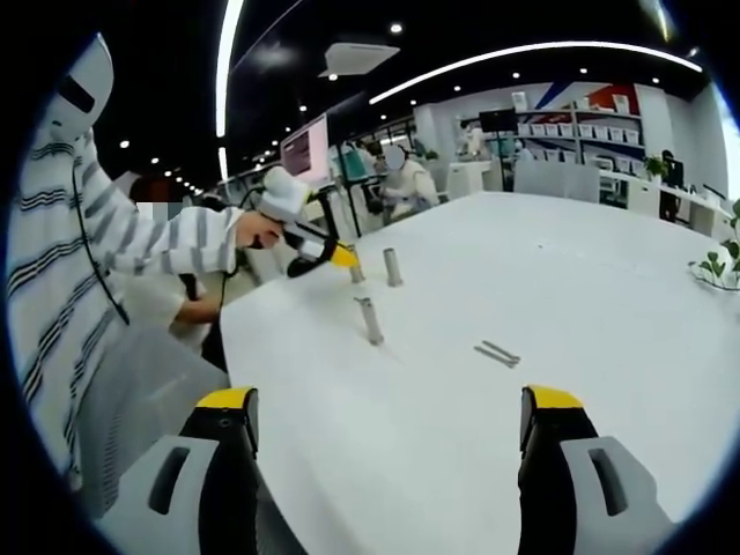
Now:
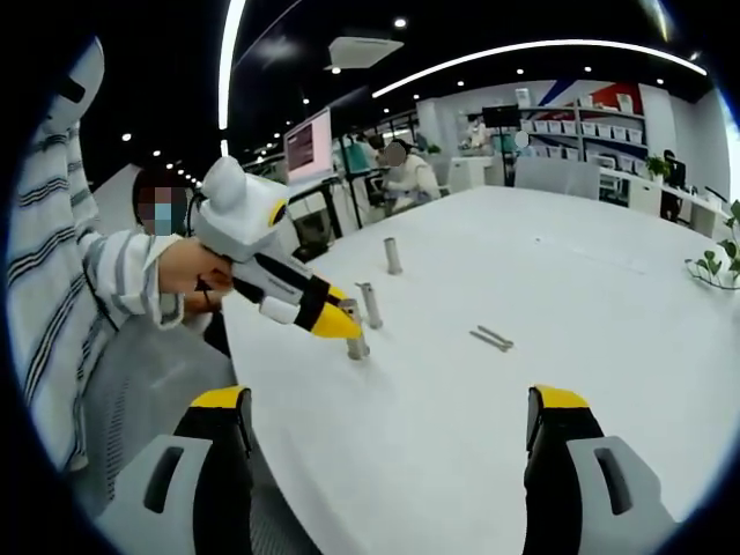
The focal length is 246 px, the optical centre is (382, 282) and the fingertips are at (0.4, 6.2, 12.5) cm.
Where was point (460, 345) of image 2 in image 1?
[464, 360]
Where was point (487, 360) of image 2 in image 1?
[493, 376]
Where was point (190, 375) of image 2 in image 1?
[186, 388]
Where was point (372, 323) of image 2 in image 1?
[372, 338]
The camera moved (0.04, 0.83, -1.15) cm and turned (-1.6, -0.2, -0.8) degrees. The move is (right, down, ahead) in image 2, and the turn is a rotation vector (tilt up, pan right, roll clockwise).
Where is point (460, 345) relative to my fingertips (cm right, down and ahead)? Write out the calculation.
Same point in image 1: (464, 360)
Lens distortion: small
Corrected for the turn = (464, 360) rotated by (1.6, 0.2, 0.8) degrees = (463, 354)
Parallax in y = 354 − 345 = 9 px, too small to triangulate
Depth ≈ 26.2 cm
Right of the camera ≈ 8.9 cm
Down from the camera ≈ 7.1 cm
From the fingertips = (right, down, depth) − fingertips = (8.9, 7.1, 26.2) − (0.4, 6.2, 12.5) = (8.5, 0.9, 13.7) cm
Between the fingers? no
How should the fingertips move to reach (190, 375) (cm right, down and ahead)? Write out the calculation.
Same point in image 1: (186, 388)
Lens distortion: too large to triangulate
Depth ≈ 21.5 cm
Right of the camera ≈ -23.5 cm
Down from the camera ≈ 11.4 cm
From the fingertips = (right, down, depth) − fingertips = (-23.5, 11.4, 21.5) − (0.4, 6.2, 12.5) = (-23.9, 5.2, 9.0) cm
Between the fingers? no
